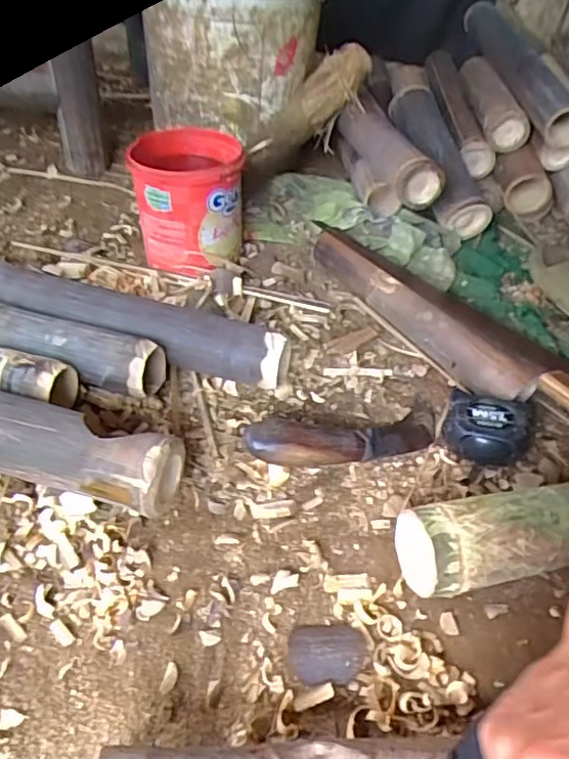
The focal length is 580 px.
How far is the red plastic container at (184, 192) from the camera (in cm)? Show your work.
Opposite edges: (186, 127), (187, 275)
Actual size: about 19.4 cm
Size in pixels = sqrt((187 - 186)^2 + (275 - 127)^2) = 148 px
Distance from the camera = focal length * actual size / size in pixels = 580 * 19.4 / 148 = 76.0 cm
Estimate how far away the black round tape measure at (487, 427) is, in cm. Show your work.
Opposite edges: (443, 422), (530, 440)
Actual size: about 9.2 cm
Size in pixels = sqrt((530 - 443)^2 + (440 - 422)^2) = 89 px
Distance from the camera = focal length * actual size / size in pixels = 580 * 9.2 / 89 = 60.0 cm
